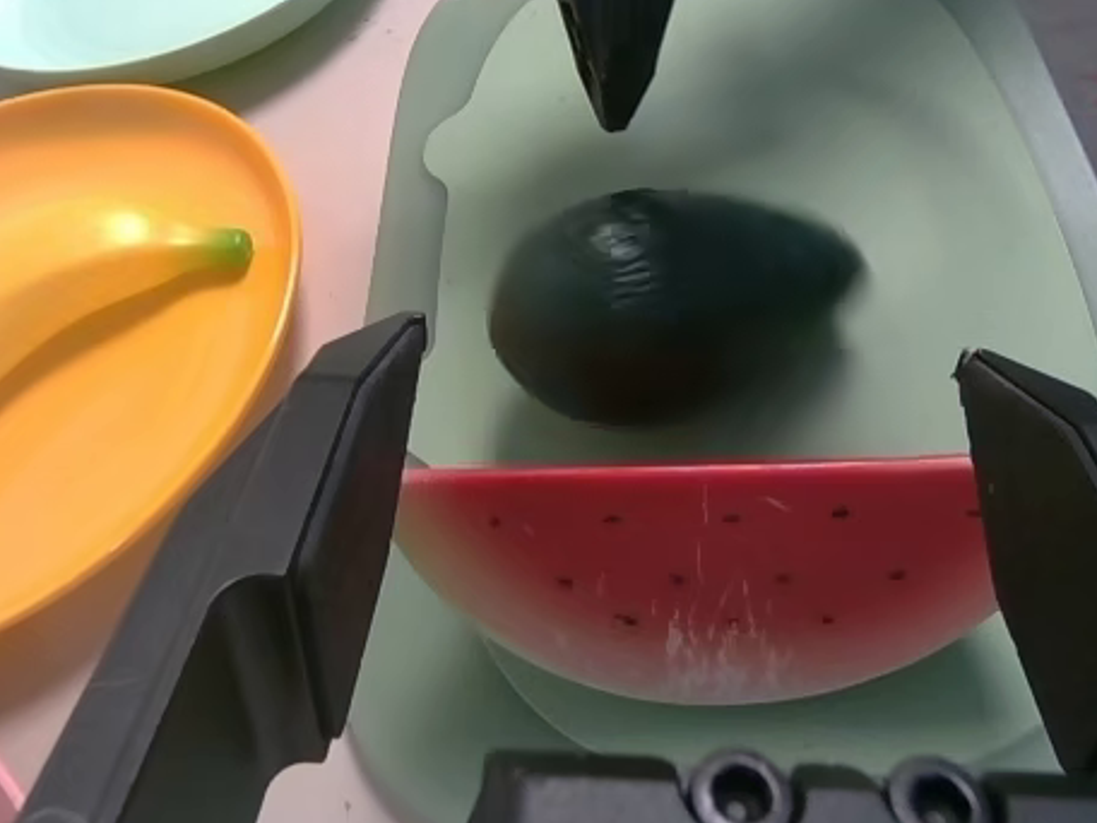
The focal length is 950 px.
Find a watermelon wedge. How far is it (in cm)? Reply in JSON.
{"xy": [720, 564], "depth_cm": 15.1}
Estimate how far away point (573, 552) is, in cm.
15.1
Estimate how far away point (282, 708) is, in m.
0.087
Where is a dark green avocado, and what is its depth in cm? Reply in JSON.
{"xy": [660, 297], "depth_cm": 22.8}
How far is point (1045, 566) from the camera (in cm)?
10.0
